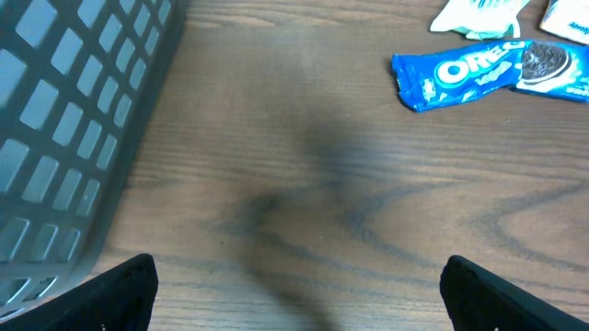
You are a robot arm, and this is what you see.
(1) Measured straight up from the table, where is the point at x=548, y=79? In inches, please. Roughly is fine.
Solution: 1
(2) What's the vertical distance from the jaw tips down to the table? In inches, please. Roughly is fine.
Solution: 6
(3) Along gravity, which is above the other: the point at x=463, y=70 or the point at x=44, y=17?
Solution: point at x=44, y=17
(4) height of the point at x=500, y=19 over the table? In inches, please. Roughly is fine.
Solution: 1
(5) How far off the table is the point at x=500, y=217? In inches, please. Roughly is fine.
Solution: 0
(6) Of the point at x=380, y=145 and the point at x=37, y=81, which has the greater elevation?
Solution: point at x=37, y=81
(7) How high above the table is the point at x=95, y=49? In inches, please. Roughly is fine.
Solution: 4
